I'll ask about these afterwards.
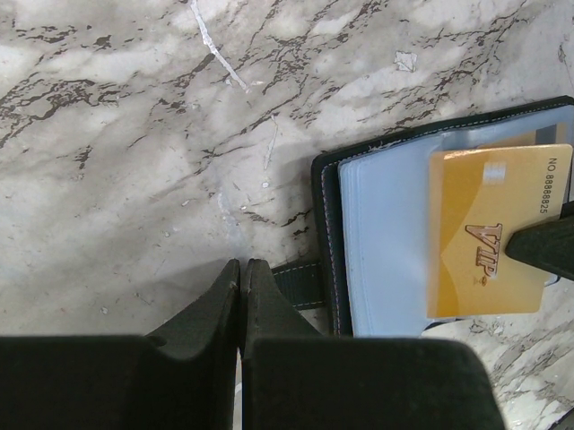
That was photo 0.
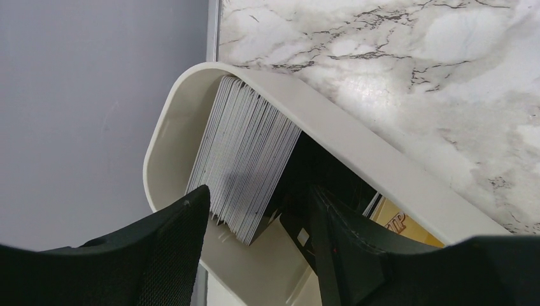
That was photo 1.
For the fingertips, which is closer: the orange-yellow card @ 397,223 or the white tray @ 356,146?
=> the white tray
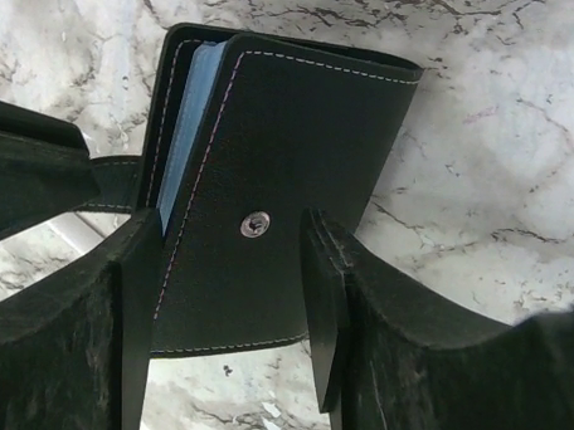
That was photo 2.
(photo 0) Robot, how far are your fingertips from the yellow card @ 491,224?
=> 11.3cm
